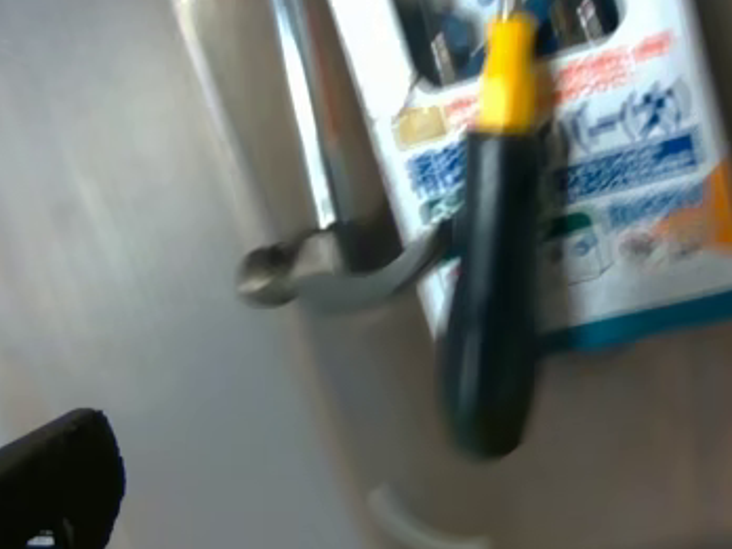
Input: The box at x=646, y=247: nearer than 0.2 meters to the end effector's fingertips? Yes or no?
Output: Yes.
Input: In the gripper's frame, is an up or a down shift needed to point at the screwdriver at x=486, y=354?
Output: Down.
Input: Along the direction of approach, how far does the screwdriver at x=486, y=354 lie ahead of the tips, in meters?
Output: 0.054 meters.
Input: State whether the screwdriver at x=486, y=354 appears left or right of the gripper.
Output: Right.
